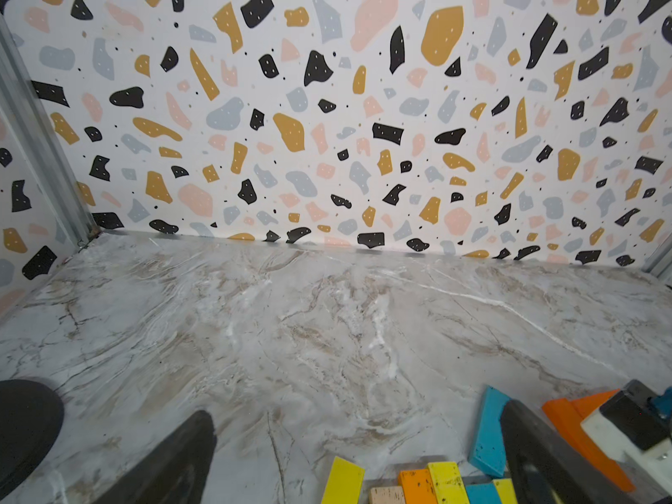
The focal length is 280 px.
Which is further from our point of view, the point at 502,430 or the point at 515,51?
the point at 515,51

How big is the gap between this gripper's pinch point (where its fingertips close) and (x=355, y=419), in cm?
24.0

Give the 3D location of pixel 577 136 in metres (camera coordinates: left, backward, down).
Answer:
(-0.421, -0.481, -0.188)

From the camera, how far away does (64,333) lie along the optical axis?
0.35m

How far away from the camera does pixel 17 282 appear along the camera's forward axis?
437 mm

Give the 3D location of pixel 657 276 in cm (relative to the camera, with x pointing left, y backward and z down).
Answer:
(-73.9, -61.7, 5.2)

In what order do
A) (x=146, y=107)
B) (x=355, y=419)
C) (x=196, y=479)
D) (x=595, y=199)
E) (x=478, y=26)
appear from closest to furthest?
1. (x=196, y=479)
2. (x=355, y=419)
3. (x=478, y=26)
4. (x=146, y=107)
5. (x=595, y=199)

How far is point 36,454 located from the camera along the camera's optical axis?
249mm

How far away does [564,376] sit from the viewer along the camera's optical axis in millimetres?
367

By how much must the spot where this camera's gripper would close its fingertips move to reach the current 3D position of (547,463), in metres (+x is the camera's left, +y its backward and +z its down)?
(-0.050, 0.026, -0.004)

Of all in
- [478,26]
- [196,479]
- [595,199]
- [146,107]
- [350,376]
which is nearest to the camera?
[196,479]

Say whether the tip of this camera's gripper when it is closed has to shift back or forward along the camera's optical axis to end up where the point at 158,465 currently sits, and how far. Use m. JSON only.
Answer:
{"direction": "back", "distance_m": 0.021}

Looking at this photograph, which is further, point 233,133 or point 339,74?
point 233,133

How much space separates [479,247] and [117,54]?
67.8 centimetres

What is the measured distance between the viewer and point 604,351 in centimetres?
40.9

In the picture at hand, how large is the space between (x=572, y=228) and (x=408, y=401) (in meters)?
0.53

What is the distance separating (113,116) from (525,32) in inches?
24.26

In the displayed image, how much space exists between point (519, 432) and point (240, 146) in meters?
0.49

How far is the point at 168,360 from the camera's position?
1.109 ft

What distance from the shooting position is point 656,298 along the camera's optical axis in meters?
0.53

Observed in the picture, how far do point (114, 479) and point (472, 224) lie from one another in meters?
0.62

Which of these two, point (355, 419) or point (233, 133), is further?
point (233, 133)

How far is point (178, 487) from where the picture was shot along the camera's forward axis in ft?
0.26

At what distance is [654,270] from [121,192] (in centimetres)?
111.5

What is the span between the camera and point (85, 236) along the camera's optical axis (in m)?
0.53

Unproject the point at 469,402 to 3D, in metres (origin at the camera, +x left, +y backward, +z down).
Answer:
(-0.161, -0.328, 0.169)

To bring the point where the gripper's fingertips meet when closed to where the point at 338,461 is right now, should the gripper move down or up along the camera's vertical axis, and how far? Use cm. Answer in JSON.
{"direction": "down", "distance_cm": 12.9}
